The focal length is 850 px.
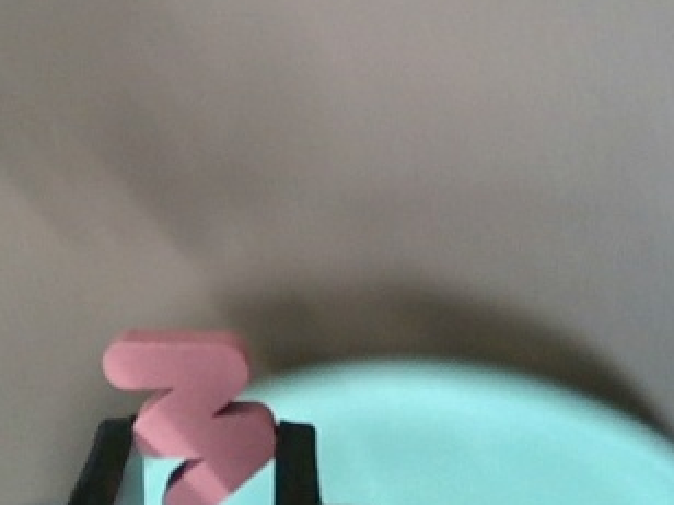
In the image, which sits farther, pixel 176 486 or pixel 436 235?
pixel 436 235

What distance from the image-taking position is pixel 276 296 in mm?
227

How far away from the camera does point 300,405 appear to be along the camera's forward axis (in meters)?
0.23

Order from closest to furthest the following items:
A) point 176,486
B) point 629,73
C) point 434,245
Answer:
point 176,486 < point 629,73 < point 434,245

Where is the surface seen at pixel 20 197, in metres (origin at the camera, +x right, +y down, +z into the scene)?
(-0.086, -0.015, 0.223)

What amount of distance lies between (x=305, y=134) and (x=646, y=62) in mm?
81

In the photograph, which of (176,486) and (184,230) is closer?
(176,486)

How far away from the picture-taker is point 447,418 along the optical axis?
0.746 ft

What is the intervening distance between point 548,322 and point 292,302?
66 mm

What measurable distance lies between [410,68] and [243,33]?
41 mm

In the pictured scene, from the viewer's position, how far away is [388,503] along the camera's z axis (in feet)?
0.80

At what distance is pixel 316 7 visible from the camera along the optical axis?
19.7cm

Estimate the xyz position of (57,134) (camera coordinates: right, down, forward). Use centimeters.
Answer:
(-7.3, -3.1, 21.6)

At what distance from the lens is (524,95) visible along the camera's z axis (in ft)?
0.66

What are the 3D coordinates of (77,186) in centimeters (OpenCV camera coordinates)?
(-6.9, -1.8, 22.1)

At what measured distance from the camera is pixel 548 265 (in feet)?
0.71

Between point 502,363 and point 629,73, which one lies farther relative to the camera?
point 502,363

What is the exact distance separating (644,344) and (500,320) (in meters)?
0.04

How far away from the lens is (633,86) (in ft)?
0.65

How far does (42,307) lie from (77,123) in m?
0.06

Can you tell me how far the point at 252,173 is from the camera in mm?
215

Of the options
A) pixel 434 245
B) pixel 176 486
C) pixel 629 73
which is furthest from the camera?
pixel 434 245

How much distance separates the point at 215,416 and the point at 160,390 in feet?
0.04
